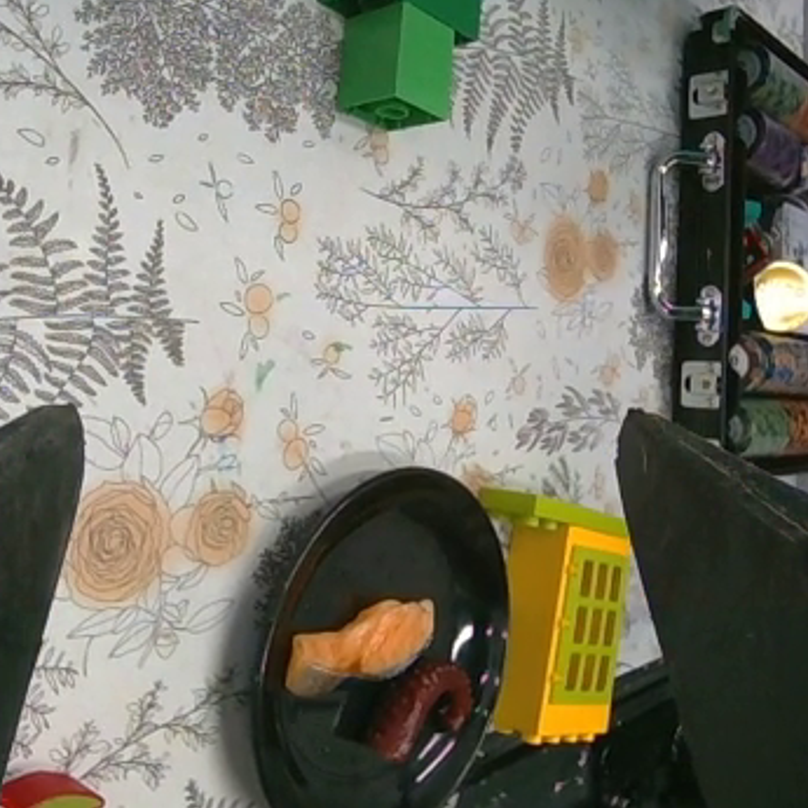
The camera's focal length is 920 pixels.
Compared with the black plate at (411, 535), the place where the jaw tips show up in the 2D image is higher.
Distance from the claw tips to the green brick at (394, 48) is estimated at 23 centimetres.
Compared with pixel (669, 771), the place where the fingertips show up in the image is higher.
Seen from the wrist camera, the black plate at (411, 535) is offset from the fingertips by 2 centimetres to the right.
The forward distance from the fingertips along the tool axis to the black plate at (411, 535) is 10 centimetres.
